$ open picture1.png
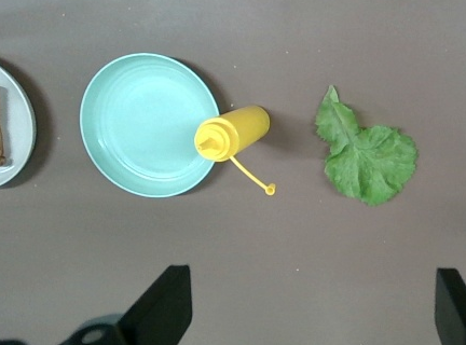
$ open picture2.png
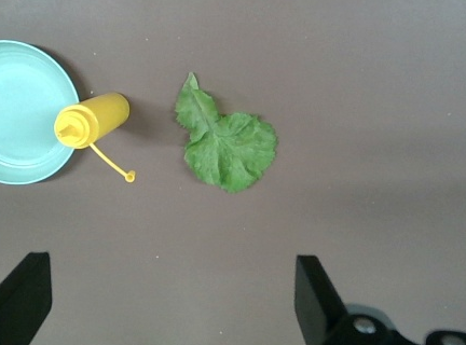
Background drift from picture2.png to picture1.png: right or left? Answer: right
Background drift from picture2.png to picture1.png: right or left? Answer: right
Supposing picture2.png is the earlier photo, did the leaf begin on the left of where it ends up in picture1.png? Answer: yes
